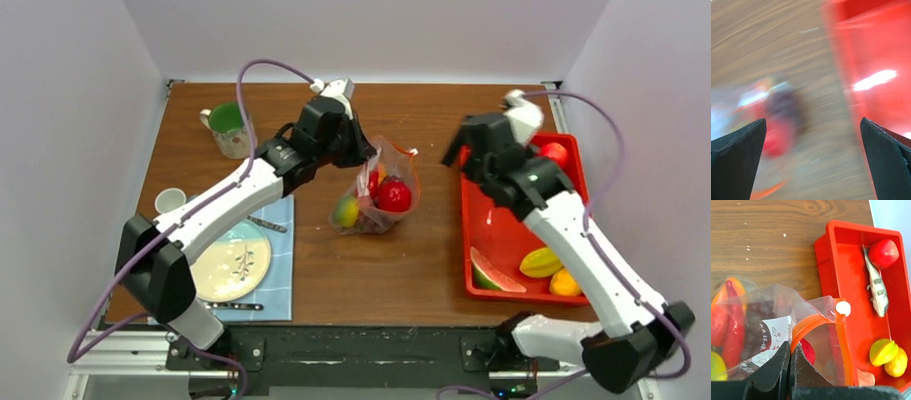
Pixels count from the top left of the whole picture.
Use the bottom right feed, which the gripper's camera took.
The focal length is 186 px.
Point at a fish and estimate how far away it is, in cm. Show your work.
Location: (877, 285)
Edge pixels: (863, 245), (884, 314)
Size in the image = √((884 - 863)² + (314 - 245)²) = 72 px
Actual size ≈ 21.0 cm
Depth = focal length × actual size / size in the image = 186 × 21.0 / 72 = 54.2 cm
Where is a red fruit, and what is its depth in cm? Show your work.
Location: (884, 251)
Edge pixels: (877, 241), (890, 266)
Size in the image = √((890 - 877)² + (266 - 241)²) = 28 px
Actual size ≈ 7.7 cm
Depth = focal length × actual size / size in the image = 186 × 7.7 / 28 = 51.1 cm
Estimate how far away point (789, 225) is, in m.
0.415
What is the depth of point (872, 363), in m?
0.506
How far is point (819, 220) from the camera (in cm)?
46.4
